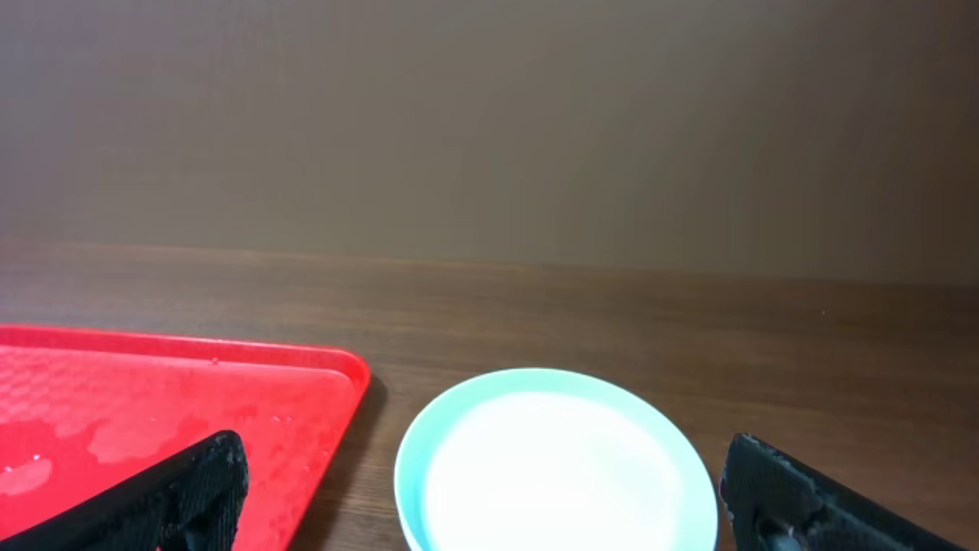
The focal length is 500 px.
[request] Left or right: where is the red tray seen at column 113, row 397 relative to the jaws?
[reply] left
[request] How far does the hand have to reach forward to get level with the red tray?
[reply] 23.5 centimeters
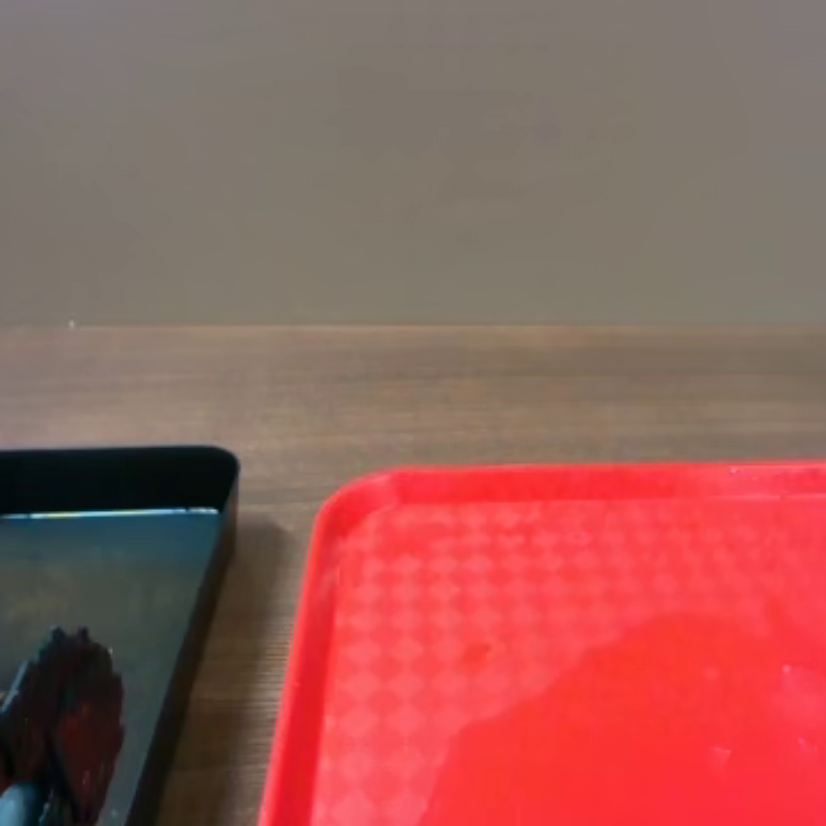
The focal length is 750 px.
[request] Left or right: where is the red tray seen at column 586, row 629 relative to the jaws?
[reply] right
[request] How far does the hand have to reach forward to get level with the red tray?
[reply] 18.1 centimeters
